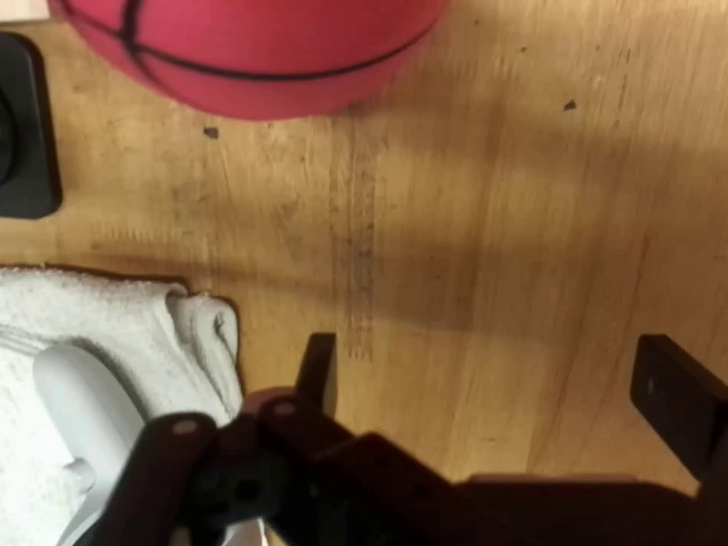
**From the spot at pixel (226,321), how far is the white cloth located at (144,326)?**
3.5 cm

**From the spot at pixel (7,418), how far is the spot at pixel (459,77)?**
27.3 cm

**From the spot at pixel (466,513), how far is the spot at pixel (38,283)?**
24.4 cm

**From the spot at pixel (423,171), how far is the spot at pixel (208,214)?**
9.6 cm

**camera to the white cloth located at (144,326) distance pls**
24.7 cm

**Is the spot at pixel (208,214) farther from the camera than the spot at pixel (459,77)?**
yep

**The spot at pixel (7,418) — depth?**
28.7 cm

